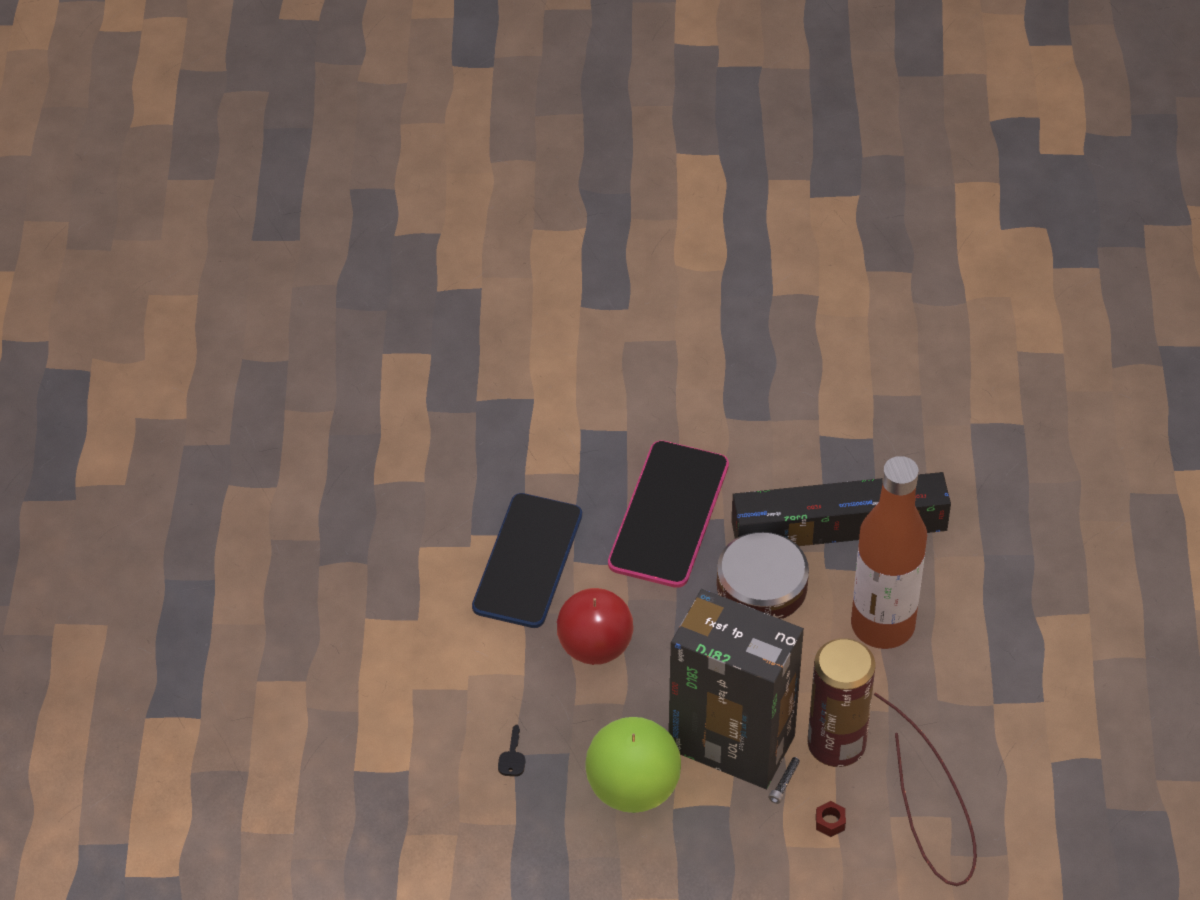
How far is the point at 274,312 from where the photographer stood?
10.152 feet

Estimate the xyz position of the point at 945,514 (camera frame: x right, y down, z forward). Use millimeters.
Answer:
(325, 61, 2899)

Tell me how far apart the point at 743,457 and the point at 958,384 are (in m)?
0.233

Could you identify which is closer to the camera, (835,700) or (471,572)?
(835,700)

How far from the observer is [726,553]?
2863 mm

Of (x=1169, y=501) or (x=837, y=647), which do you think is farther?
(x=1169, y=501)

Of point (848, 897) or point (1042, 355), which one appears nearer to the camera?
point (848, 897)

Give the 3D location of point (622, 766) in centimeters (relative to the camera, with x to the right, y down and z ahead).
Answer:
(2.0, 27.5, 267.7)

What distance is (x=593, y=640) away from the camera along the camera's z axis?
2783 mm

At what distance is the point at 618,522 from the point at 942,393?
355 millimetres

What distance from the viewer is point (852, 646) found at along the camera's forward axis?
8.786 ft

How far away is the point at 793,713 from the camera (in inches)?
107.69

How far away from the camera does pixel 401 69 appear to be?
330.6cm

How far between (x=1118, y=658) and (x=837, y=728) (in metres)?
0.301

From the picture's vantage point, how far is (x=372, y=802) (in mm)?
2739

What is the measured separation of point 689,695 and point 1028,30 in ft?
3.316

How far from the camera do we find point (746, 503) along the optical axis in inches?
113.66
